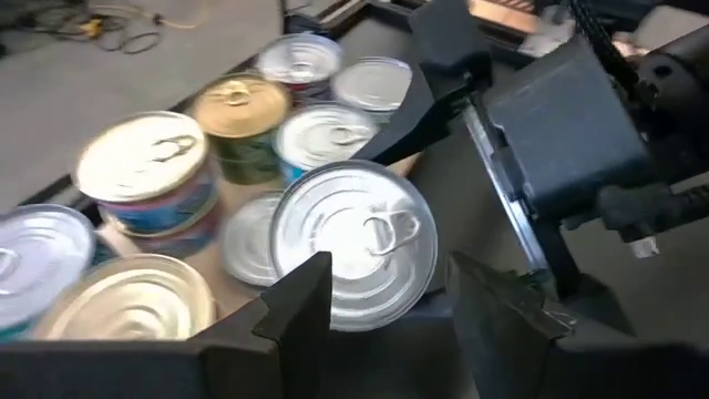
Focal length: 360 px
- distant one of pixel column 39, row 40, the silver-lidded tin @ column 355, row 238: pixel column 39, row 40
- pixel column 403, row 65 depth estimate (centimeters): 37.4
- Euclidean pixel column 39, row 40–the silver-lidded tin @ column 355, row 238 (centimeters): 279.4
